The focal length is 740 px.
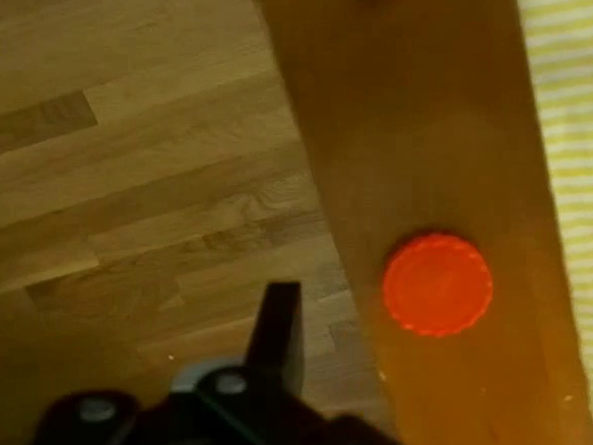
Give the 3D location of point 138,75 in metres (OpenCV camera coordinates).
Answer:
(-0.230, -0.217, 1.125)

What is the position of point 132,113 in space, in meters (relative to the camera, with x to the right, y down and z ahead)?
(-0.245, -0.165, 1.154)

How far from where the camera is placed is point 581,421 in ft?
0.784

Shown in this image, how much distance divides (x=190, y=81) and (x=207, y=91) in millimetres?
29

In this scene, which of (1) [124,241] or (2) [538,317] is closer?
(2) [538,317]

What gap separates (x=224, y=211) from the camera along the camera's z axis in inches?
47.84

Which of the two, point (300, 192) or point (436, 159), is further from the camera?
point (300, 192)

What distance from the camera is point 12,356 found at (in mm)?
1389

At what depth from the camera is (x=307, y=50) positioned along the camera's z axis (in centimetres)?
19.3

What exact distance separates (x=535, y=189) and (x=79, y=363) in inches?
50.56

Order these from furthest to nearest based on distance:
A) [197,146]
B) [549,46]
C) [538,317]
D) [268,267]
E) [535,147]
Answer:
[268,267] > [197,146] > [549,46] > [538,317] > [535,147]

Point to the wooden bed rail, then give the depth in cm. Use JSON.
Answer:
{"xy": [404, 97], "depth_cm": 19.6}

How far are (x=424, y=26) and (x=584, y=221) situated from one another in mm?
170

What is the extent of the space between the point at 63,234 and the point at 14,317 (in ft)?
0.659

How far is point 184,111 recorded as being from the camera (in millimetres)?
1143

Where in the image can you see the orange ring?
[438,285]

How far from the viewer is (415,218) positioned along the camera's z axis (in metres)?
0.212

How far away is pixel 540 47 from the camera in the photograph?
0.287 meters

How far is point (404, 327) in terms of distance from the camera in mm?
220
